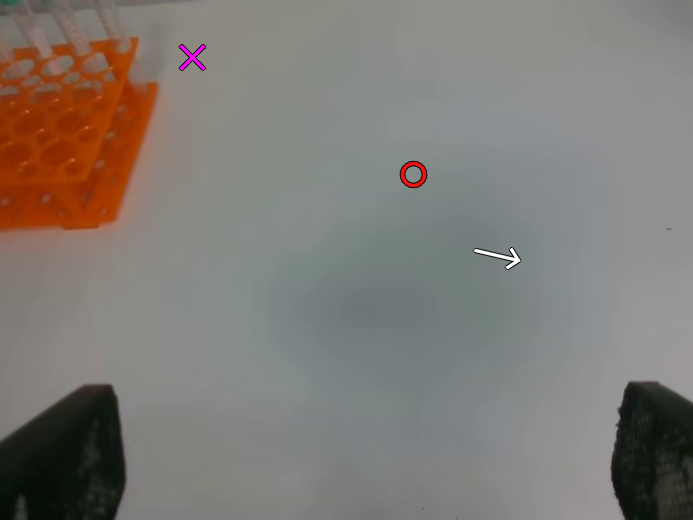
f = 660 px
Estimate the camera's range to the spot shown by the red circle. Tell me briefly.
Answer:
Roughly 52.4cm.
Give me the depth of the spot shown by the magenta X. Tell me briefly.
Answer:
About 64.8cm from the camera.
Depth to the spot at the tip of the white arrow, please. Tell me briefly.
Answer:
Looks like 46.5cm.
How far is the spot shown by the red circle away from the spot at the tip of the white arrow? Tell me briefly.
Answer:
Close to 11.3cm.
